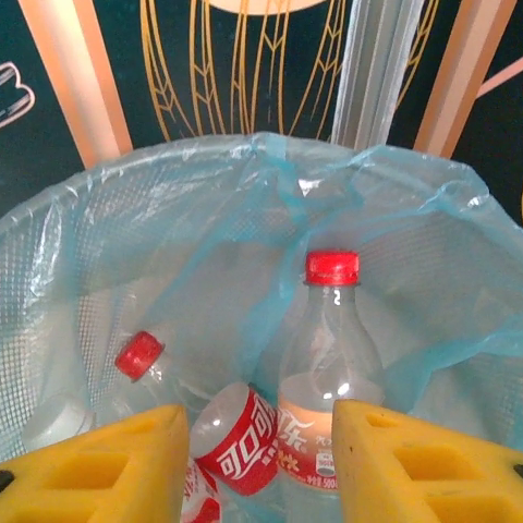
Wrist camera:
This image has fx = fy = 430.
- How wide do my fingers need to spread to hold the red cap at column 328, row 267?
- 1.8 centimetres
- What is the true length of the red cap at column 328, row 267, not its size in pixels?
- 2.8 centimetres
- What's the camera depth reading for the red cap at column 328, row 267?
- 23.3 centimetres
